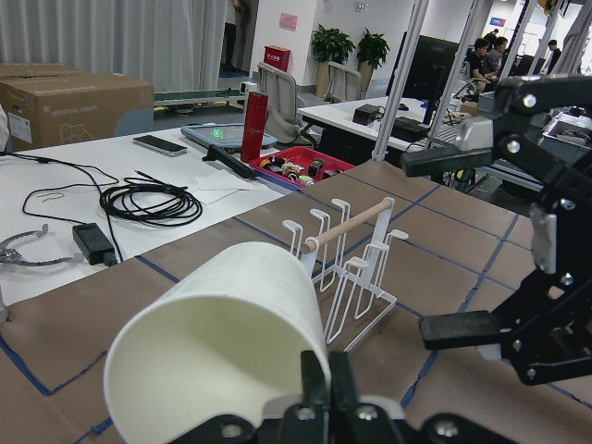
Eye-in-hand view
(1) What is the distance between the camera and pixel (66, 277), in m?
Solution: Looks like 0.759 m.
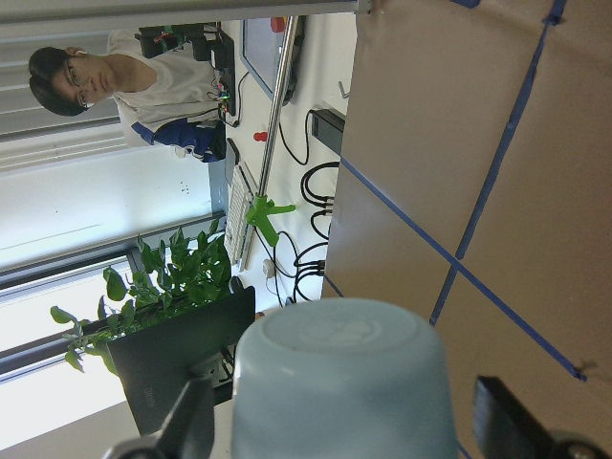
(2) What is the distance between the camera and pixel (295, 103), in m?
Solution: Looks like 0.874 m.
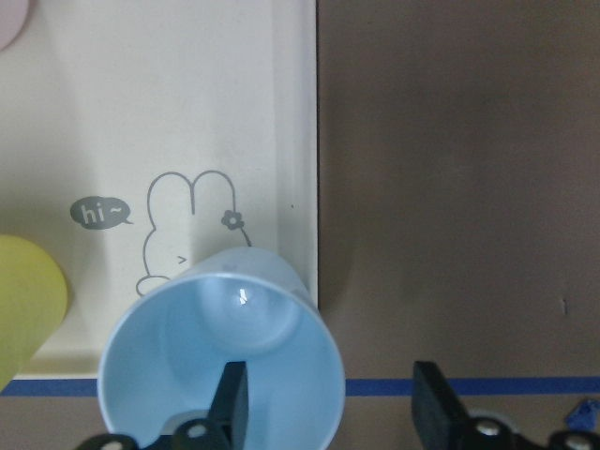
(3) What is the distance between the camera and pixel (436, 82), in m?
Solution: Looks like 0.203 m.
